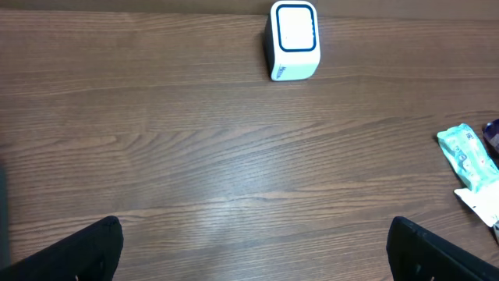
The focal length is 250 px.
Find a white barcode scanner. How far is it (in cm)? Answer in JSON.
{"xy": [291, 28], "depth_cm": 45.0}
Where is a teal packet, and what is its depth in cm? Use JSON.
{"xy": [460, 143], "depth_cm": 50.8}
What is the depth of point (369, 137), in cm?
50.3
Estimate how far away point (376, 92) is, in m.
0.540
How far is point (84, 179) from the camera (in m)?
0.388
